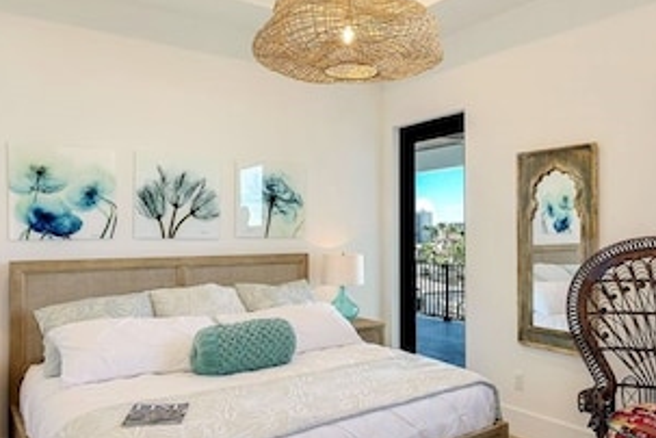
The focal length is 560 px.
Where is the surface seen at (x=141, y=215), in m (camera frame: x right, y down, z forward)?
(-1.24, -0.01, 4.03)

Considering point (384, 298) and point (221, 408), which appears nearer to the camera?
point (221, 408)

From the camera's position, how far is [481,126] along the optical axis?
13.5ft

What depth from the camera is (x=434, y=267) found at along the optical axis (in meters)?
4.88

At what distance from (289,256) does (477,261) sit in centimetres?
147

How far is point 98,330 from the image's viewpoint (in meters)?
3.13

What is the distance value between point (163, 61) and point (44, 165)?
1070 mm

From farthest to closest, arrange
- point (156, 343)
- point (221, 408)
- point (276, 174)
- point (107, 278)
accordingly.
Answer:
point (276, 174) → point (107, 278) → point (156, 343) → point (221, 408)

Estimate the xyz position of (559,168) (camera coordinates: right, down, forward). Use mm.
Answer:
(1526, -328, 3501)

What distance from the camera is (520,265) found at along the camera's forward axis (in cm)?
378

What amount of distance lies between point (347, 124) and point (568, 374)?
2737 millimetres

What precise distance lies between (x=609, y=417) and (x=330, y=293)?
7.97 ft

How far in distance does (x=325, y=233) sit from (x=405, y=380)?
2.19m

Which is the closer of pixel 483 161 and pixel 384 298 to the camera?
pixel 483 161

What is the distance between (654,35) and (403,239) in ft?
8.53

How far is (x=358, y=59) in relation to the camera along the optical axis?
2.60 m

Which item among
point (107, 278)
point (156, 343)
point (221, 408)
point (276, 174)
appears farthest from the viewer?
point (276, 174)

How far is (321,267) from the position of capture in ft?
14.6

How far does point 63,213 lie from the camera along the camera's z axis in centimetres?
380

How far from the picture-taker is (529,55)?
147 inches

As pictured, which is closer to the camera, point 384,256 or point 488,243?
point 488,243

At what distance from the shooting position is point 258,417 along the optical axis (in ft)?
7.55

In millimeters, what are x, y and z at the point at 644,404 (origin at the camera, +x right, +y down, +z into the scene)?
(1639, 957, 2690)
